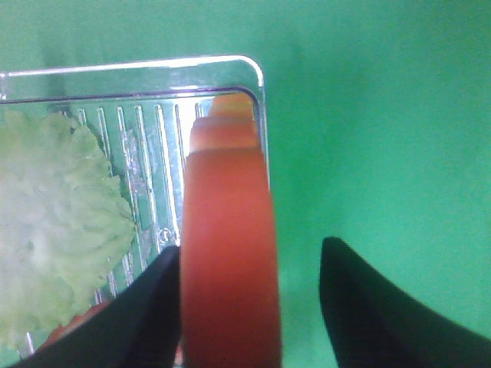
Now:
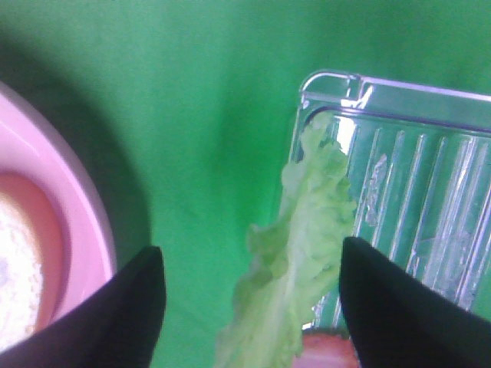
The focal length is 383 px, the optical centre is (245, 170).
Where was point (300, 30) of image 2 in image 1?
[25, 41]
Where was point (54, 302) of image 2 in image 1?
out of view
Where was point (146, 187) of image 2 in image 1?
out of view
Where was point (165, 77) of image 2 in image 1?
out of view
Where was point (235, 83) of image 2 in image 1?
out of view
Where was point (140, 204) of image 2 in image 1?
out of view
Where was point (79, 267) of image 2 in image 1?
out of view
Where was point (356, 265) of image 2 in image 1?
on the gripper
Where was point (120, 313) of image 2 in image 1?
on the gripper
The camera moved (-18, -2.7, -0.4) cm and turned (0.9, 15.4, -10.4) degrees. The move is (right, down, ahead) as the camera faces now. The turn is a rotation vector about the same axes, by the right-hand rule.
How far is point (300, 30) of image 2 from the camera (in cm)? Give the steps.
Match in image 1: (25, 41)
Lens distortion: small
With the camera's turn undone = (25, 41) rotated by (-0.9, -15.4, 10.4) degrees = (-103, -36)
Parallax in x = -103 - 300 = -403 px
Pixels from centre = -103 - 245 = -348 px
Depth = (focal length * move right - pixels from centre * move ahead) / parallax = (383 * (-18) - (-348) * (-0.4)) / (-403) = (-6894 - 139.2) / (-403) = -7033.2 / (-403) = 17.5 cm
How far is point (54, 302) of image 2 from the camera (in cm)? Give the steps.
Match in image 1: out of view, so can't triangulate
Depth by eye: about 18.5 cm
